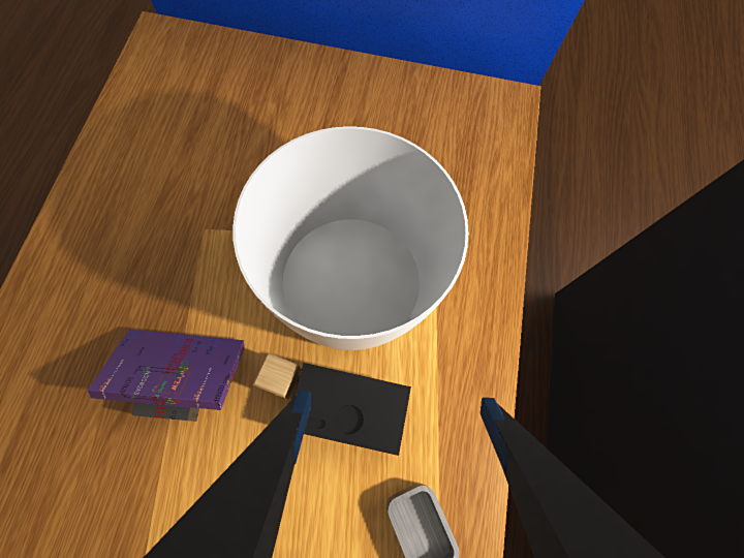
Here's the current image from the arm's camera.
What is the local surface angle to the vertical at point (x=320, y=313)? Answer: approximately 90 degrees
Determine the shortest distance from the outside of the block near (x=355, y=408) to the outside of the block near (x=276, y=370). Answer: approximately 5 millimeters
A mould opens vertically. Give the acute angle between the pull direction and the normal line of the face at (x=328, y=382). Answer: approximately 0 degrees
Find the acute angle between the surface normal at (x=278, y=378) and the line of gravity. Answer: approximately 0 degrees
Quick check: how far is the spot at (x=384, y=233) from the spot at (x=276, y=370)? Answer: approximately 199 millimeters
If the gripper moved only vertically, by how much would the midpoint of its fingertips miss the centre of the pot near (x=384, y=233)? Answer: approximately 156 millimeters
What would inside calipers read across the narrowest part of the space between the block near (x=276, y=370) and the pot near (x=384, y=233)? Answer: approximately 26 millimeters
